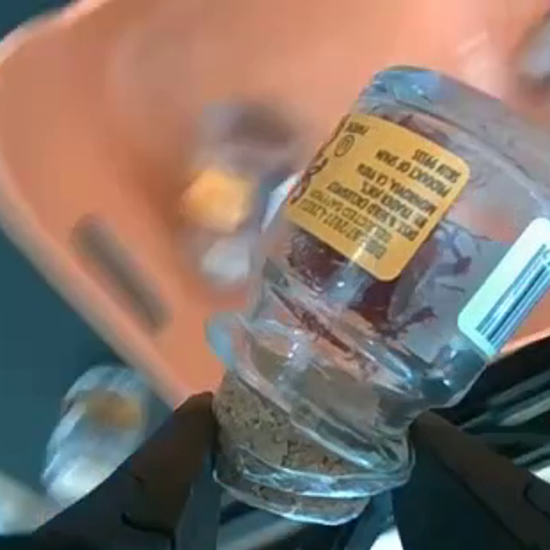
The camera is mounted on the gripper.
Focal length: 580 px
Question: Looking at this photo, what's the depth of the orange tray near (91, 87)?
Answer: Somewhere near 18.8 cm.

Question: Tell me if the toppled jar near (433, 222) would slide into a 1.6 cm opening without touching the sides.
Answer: no

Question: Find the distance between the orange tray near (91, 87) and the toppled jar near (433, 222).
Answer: 14.8 cm or so.

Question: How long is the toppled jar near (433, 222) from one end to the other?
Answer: close to 7.0 cm

